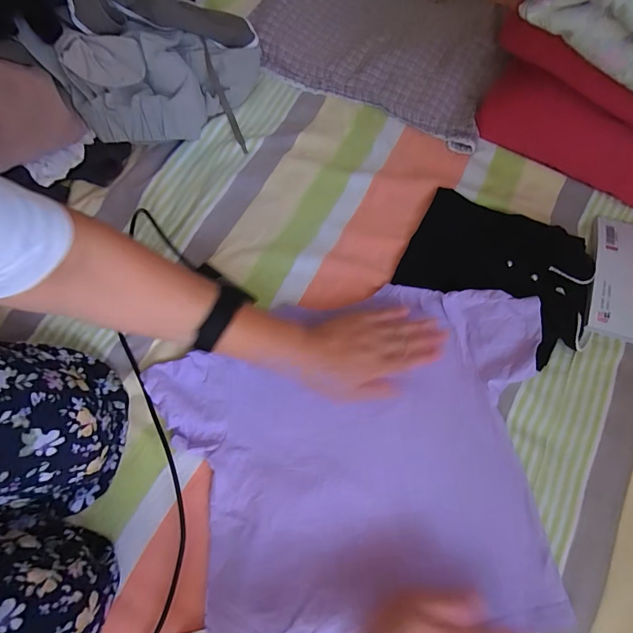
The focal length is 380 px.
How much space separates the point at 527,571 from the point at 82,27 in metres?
0.863

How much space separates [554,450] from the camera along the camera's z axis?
0.417 metres

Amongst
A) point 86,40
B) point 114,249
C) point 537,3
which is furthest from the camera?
point 86,40

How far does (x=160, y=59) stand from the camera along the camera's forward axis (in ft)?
1.780

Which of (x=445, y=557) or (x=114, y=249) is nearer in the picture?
(x=114, y=249)

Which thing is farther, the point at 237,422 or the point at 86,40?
the point at 86,40

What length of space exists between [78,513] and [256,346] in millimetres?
276

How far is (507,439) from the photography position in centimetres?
42.0

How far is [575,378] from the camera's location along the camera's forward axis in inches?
17.15

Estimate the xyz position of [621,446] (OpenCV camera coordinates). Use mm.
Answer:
(358, 153, 412)

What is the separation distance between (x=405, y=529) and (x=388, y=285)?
10.98 inches

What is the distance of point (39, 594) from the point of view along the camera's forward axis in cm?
36.1

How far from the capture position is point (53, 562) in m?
0.385

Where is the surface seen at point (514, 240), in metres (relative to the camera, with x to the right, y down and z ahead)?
(0.266, -0.101, 0.478)

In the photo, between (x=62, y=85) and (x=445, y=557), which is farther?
(x=62, y=85)

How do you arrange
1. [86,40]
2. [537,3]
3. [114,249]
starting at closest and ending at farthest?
[114,249]
[537,3]
[86,40]

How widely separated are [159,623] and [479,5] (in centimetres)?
95.2

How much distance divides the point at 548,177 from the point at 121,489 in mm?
670

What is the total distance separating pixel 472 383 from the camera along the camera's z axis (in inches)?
17.30

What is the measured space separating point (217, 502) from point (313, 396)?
15.0 cm

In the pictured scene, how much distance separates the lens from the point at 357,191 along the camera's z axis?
53.9 cm

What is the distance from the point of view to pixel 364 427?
1.470 ft

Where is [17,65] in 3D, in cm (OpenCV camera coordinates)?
(-38.7, -33.1, 54.1)
